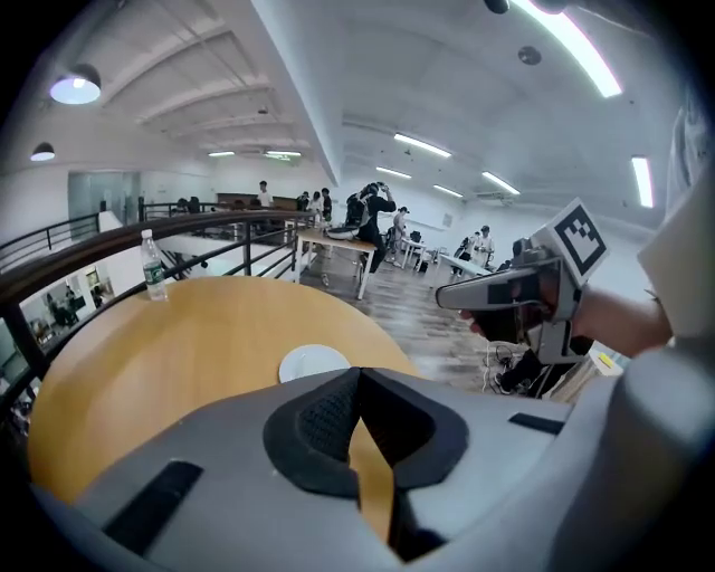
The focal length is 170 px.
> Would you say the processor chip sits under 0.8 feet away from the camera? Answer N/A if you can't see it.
N/A
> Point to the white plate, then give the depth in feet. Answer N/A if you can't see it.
(313, 361), 1.2 feet
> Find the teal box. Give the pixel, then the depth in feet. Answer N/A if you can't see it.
N/A
